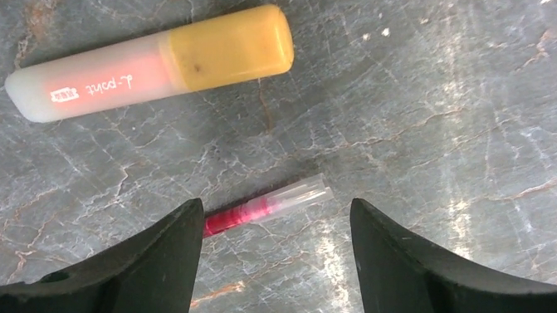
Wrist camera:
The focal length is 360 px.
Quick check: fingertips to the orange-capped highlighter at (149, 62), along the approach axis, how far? 29 millimeters.
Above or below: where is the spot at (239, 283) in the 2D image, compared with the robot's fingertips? The spot at (239, 283) appears below the robot's fingertips in the 2D image.
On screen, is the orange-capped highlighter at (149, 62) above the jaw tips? Yes.
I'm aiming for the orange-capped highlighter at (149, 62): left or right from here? My answer: left.
